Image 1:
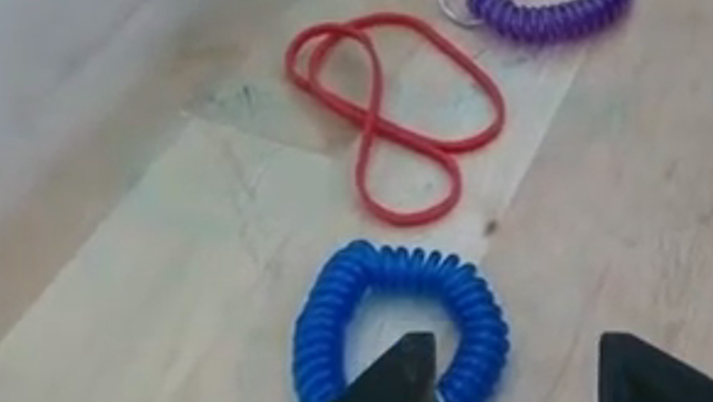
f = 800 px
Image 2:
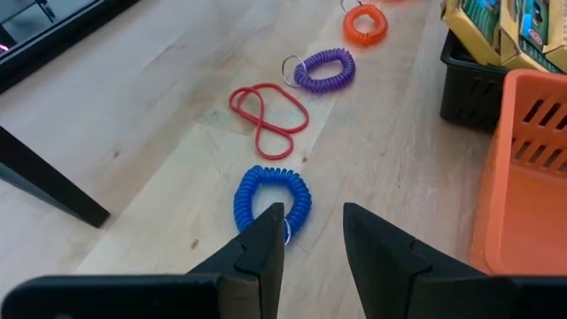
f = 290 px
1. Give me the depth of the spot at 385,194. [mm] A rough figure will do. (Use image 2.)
169 millimetres.
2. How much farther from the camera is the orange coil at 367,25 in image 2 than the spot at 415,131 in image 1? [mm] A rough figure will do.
67 millimetres.
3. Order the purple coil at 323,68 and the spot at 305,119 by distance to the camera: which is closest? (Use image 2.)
The spot at 305,119.
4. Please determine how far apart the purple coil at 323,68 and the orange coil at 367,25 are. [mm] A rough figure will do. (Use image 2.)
79 millimetres.
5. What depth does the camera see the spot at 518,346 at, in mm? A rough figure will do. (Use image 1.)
167 millimetres.
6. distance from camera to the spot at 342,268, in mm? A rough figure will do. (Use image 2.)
146 millimetres.
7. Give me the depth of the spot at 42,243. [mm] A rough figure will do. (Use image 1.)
207 millimetres.
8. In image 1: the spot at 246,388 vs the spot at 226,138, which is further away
The spot at 226,138.
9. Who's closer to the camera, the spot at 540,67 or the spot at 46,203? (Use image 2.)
The spot at 540,67.
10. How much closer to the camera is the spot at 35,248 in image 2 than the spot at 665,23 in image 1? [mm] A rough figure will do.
55 millimetres.
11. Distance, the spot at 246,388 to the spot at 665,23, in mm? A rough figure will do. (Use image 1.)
155 millimetres.
